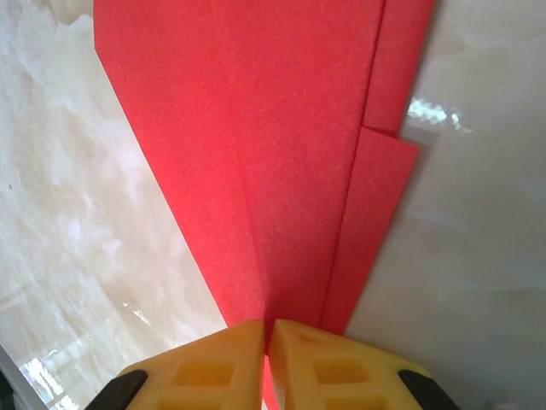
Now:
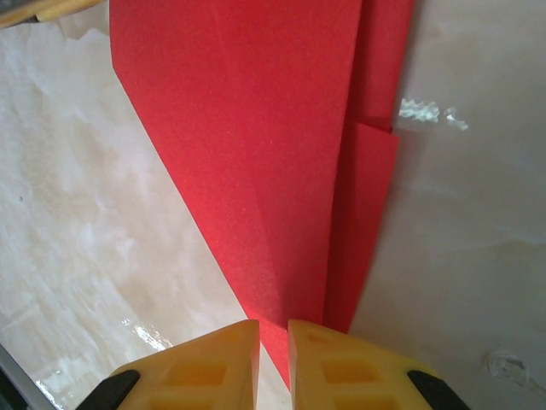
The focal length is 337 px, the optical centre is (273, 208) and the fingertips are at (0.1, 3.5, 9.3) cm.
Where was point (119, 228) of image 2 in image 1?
[107, 227]
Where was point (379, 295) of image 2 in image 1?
[370, 324]
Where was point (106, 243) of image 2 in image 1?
[93, 242]
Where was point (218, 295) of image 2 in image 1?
[203, 306]
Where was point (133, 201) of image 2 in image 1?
[121, 201]
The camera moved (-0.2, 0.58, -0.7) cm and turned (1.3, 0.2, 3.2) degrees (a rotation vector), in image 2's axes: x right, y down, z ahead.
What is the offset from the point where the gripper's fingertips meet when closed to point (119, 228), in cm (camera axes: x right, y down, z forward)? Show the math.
Match in image 1: (107, 227)
Lens distortion: small
Corrected for the turn = (107, 227) rotated by (-1.3, -0.2, -3.2) degrees = (107, 244)
Disparity in y = 244 − 228 = 16 px
Pixels from centre = 244 − 208 = 36 px
Depth = (focal length × move down − pixels from centre × move ahead) / disparity = (337 × 0.58 − 36 × (-0.7)) / 16 = (195.46 − (-25.2)) / 16 = 220.66 / 16 = 13.8 cm
Right of the camera = (x − centre x) × depth / focal length = (119 − 273) × 13.8 / 337 = -6.3 cm
Down from the camera = (y − centre y) × depth / focal length = (228 − 208) × 13.8 / 337 = 0.8 cm
Offset = (right, down, depth) − fingertips = (-6.3, 0.8, 13.8) − (0.1, 3.5, 9.3) = (-6.4, -2.7, 4.5) cm
Between the fingers? no
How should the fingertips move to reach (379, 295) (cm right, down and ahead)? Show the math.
Match in image 1: (370, 324)
Lens distortion: small
Corrected for the turn = (370, 324) rotated by (-1.3, -0.2, -3.2) degrees = (376, 327)
Disparity in y = 327 − 295 = 32 px
Pixels from centre = 327 − 208 = 119 px
Depth = (focal length × move down − pixels from centre × move ahead) / disparity = (337 × 0.58 − 119 × (-0.7)) / 32 = (195.46 − (-83.3)) / 32 = 278.76 / 32 = 8.7 cm
Right of the camera = (x − centre x) × depth / focal length = (379 − 273) × 8.7 / 337 = 2.7 cm
Down from the camera = (y − centre y) × depth / focal length = (295 − 208) × 8.7 / 337 = 2.2 cm
Offset = (right, down, depth) − fingertips = (2.7, 2.2, 8.7) − (0.1, 3.5, 9.3) = (2.6, -1.3, -0.6) cm
Between the fingers? maybe
